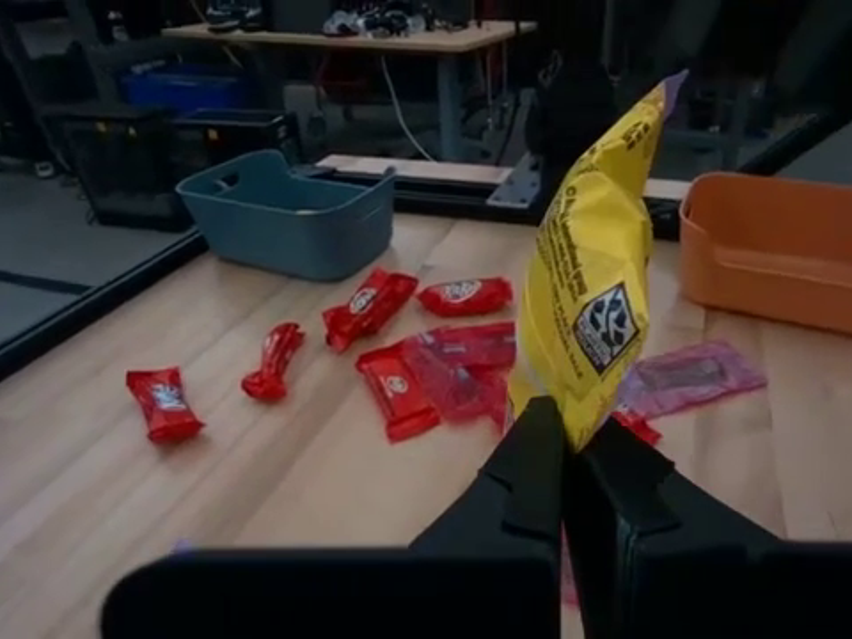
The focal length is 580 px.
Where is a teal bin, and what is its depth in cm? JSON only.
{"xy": [302, 228], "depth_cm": 52.0}
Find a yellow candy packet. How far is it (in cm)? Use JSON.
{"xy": [583, 316], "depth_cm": 8.6}
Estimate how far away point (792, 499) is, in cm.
33.7
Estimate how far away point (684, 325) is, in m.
0.489
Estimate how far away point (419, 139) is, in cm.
304.6
